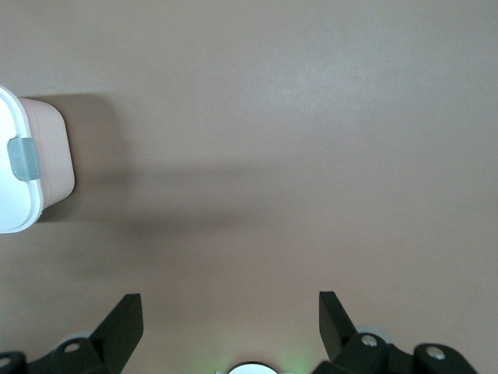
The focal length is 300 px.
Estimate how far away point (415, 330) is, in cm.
64.7
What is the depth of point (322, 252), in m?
0.621
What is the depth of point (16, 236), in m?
0.656
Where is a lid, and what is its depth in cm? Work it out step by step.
Position in the image: (21, 195)
Edges: (21, 104), (21, 230)
Apparent span = 230 − 104 = 126 px
Physical span ≈ 20.2 cm
Distance from the camera = focal length × physical span / apparent span = 300 × 20.2 / 126 = 48.1 cm
